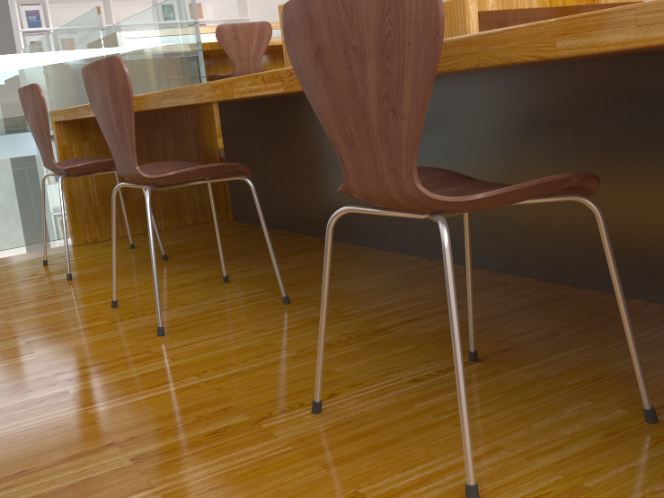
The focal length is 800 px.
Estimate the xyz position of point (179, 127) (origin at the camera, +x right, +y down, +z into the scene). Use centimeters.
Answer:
(-72, -58, 376)

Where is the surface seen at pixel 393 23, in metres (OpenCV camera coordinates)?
(0.08, -0.29, 1.02)

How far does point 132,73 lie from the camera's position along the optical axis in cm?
370

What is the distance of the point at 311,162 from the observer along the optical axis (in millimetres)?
3055

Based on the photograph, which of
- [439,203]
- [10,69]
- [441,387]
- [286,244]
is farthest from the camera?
[10,69]

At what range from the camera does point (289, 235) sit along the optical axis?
3.23 meters

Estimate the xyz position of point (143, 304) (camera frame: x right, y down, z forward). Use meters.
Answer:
(-0.56, 0.16, 2.34)

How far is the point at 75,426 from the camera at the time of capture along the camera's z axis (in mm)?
1453

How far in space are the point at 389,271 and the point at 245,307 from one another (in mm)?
493

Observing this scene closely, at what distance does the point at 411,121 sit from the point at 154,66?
295 centimetres

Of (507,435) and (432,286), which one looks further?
(432,286)

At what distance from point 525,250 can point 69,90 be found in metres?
2.30

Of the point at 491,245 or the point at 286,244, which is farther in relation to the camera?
the point at 286,244

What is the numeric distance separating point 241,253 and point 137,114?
42.4 inches

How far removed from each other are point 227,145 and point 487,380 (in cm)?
246

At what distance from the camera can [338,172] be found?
2900 millimetres

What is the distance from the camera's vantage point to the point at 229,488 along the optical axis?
116cm

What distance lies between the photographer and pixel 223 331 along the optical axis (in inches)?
77.5

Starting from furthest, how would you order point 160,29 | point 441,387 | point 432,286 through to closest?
point 160,29 → point 432,286 → point 441,387

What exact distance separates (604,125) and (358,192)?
2.90 feet

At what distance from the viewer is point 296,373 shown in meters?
1.61

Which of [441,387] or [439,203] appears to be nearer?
[439,203]

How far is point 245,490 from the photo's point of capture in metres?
1.15
